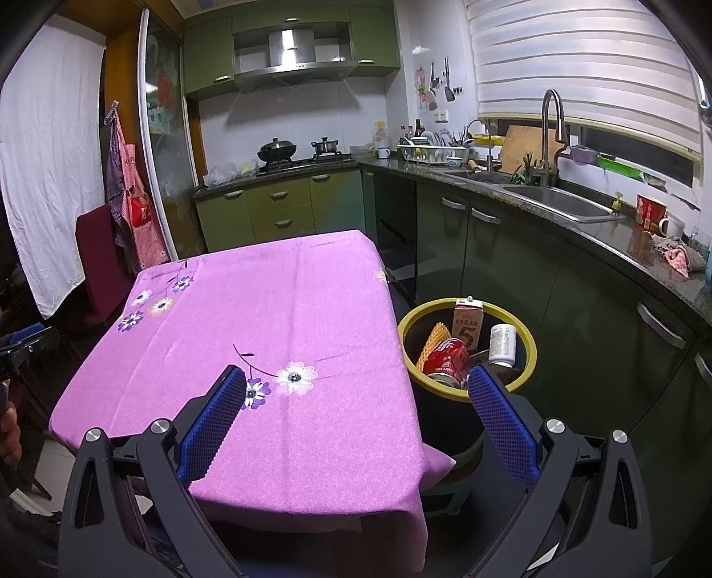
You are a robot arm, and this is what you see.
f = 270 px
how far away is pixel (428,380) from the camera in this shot 344 millimeters
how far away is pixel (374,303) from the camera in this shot 428 millimeters
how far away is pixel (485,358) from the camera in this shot 420 millimeters
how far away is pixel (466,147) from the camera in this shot 1399 millimeters
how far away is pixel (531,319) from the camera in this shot 668 millimeters
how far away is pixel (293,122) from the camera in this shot 2045 millimeters
